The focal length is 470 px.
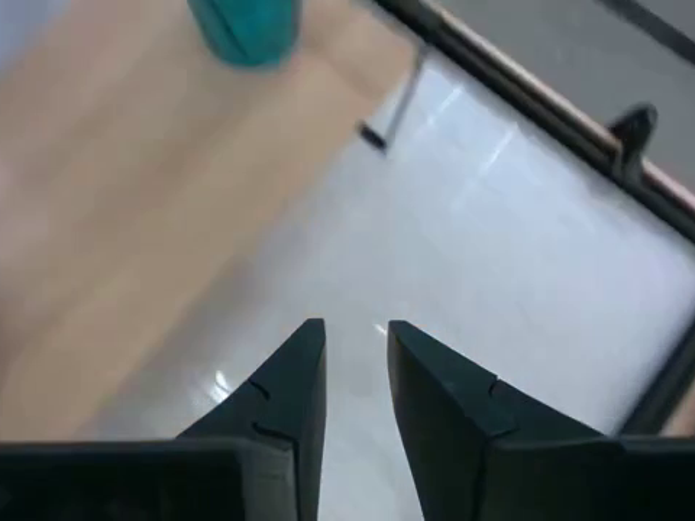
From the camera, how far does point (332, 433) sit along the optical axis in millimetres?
397

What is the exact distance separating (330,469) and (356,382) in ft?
0.243

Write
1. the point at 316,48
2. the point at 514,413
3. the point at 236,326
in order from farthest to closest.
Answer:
the point at 236,326 → the point at 316,48 → the point at 514,413

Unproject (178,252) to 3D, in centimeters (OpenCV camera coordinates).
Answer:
(-10.0, -0.5, 27.4)

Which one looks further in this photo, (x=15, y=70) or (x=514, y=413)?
(x=15, y=70)

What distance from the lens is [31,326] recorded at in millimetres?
258

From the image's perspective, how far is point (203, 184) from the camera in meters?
0.283

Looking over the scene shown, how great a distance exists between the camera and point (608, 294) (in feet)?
1.446

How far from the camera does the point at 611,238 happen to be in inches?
17.81

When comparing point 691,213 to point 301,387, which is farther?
point 691,213

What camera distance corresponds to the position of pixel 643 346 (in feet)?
1.421

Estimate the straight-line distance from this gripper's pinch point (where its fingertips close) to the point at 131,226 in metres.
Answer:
0.216

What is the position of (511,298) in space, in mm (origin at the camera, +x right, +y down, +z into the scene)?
(148, 35, 433)

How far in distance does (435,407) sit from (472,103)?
0.445m

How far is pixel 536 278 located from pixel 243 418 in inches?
16.57

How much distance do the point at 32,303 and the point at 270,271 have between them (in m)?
0.197

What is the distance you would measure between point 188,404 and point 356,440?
0.145 metres

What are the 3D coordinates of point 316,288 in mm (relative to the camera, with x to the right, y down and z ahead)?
(-28, 25, 422)

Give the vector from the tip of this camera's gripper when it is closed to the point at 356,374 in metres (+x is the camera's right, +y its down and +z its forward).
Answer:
(0.003, 0.080, 0.299)

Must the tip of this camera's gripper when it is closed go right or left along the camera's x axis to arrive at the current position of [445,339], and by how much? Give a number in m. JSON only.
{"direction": "right", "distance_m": 0.081}

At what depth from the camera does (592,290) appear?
0.440 metres

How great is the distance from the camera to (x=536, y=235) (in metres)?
0.447

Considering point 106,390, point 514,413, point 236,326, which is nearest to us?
point 514,413

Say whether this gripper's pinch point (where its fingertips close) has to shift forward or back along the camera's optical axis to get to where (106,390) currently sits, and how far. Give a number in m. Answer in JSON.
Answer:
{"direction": "forward", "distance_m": 0.147}

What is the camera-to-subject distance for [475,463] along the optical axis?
0.065 metres

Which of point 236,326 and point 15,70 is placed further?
point 236,326

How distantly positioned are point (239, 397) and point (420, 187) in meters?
0.401
